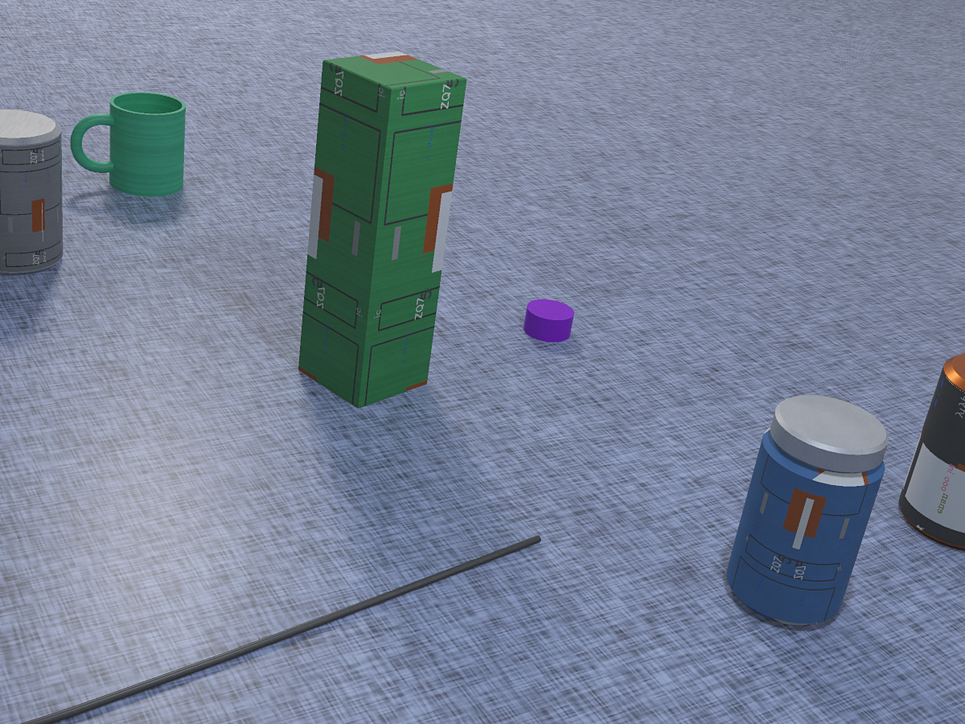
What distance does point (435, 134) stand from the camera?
835 millimetres

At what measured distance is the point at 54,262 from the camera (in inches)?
40.11

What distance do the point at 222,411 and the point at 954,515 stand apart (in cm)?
47.5

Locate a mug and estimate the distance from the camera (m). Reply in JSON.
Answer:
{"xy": [139, 143], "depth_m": 1.157}

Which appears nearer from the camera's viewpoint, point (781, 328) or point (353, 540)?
point (353, 540)

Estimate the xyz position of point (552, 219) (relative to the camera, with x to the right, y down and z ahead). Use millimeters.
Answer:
(67, -138, 1268)

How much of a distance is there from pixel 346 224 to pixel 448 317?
0.675 feet

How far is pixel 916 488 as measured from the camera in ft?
2.765

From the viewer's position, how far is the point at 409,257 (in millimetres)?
866

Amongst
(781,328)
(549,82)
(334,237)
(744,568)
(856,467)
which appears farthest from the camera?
(549,82)

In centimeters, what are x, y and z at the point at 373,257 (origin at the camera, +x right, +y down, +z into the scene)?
(-7.0, -6.7, 84.1)

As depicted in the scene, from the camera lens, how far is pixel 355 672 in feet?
2.157

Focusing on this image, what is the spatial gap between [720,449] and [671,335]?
0.176 m

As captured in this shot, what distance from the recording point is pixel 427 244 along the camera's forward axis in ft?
2.867

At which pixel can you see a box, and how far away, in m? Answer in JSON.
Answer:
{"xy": [378, 223], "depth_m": 0.831}

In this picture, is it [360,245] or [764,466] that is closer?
[764,466]

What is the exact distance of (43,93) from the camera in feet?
4.587

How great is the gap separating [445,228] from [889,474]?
0.352 metres

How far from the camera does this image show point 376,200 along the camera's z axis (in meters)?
0.825
